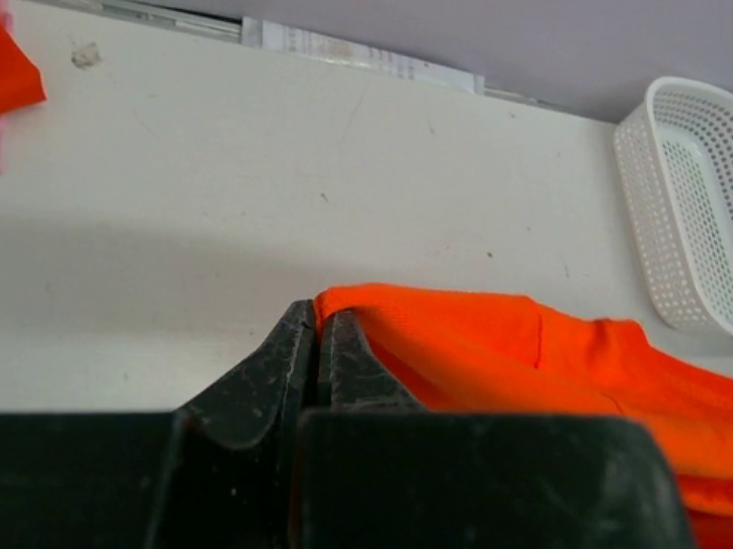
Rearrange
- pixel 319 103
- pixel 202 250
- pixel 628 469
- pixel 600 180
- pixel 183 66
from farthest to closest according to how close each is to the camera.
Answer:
pixel 600 180 > pixel 319 103 > pixel 183 66 > pixel 202 250 > pixel 628 469

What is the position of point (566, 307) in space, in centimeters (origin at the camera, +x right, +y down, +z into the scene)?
(23.7, 3.9, 70.2)

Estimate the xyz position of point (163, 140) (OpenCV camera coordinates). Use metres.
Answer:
(-0.195, -0.129, 0.548)

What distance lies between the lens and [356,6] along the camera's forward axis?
0.634m

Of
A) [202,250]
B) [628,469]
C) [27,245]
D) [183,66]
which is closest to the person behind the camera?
[628,469]

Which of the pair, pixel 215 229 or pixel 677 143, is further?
pixel 677 143

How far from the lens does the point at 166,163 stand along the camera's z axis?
54.4 cm

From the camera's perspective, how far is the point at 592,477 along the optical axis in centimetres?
3.3

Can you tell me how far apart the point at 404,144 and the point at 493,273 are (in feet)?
0.589

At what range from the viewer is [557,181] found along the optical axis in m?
0.757

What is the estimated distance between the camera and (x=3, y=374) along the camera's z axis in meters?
0.442

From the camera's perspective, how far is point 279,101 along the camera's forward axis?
61.5cm

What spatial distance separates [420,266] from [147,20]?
1.282 feet

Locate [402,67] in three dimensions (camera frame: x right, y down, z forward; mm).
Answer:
(45, -256, 711)

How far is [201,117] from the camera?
571 millimetres

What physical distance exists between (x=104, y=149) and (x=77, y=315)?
0.513 feet

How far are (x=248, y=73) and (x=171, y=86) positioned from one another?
8.5cm

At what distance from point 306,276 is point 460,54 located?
364mm

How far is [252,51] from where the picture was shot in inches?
24.37

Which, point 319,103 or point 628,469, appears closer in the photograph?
point 628,469

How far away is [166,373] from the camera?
1.620 feet

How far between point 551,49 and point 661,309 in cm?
35.5

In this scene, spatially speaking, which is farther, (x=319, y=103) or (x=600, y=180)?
(x=600, y=180)
